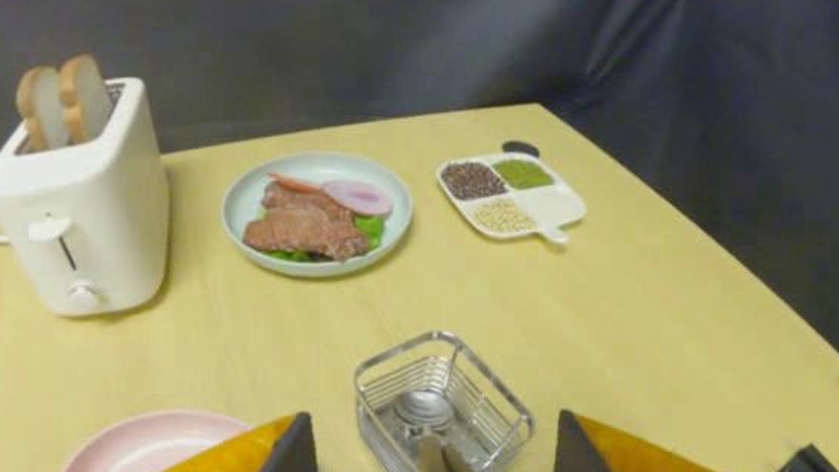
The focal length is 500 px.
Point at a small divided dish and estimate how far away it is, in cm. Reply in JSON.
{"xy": [512, 196], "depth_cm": 57.9}
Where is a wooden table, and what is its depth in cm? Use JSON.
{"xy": [654, 331], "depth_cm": 45.2}
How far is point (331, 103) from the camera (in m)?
0.754
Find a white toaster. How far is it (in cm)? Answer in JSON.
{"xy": [85, 210], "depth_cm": 29.6}
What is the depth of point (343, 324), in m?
0.415
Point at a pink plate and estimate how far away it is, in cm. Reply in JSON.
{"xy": [146, 453], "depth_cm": 26.6}
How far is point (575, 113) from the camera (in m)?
0.952
